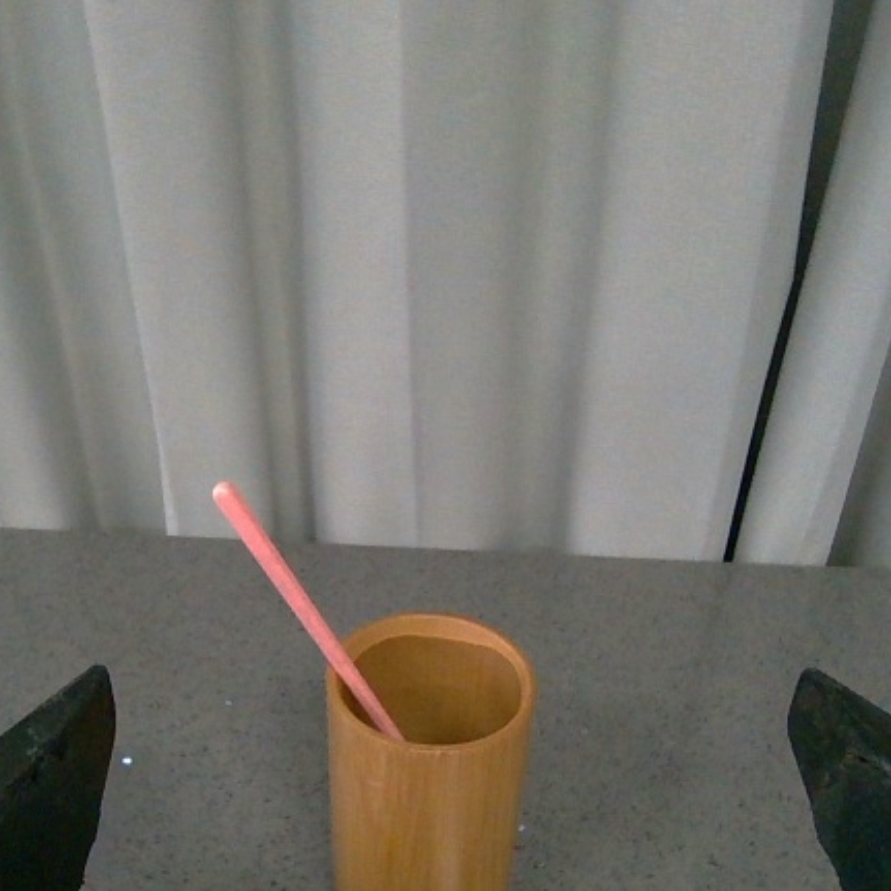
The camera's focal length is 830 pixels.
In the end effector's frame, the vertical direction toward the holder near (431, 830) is down.
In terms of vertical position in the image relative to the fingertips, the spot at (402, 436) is further up.
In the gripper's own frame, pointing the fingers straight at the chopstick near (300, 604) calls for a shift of 3.4 cm to the left and 11.6 cm down.
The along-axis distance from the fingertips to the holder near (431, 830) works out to 13.1 cm.
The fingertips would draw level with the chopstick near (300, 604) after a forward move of 17.2 cm.
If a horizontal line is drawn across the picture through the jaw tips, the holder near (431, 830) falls below it.
